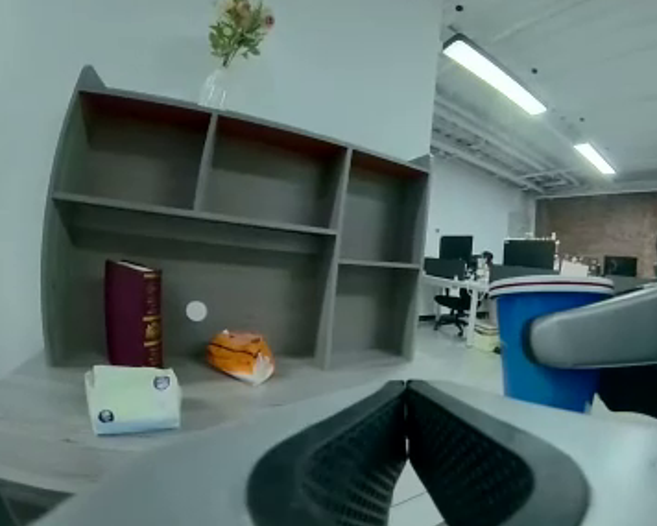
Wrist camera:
Query: Compared with the point at [176, 218], is the point at [436, 239] closer to the camera? Return a boolean.
Result: False
Query: Please report the distance between the lens and the cup. Measure in millimetres. Roughly is fine.
Result: 118 mm.
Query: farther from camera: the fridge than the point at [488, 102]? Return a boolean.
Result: No fridge in view.
Query: From where the camera is, is the point at [266, 113] the more distant one compared to the point at [512, 392]? Return a boolean.
Result: True
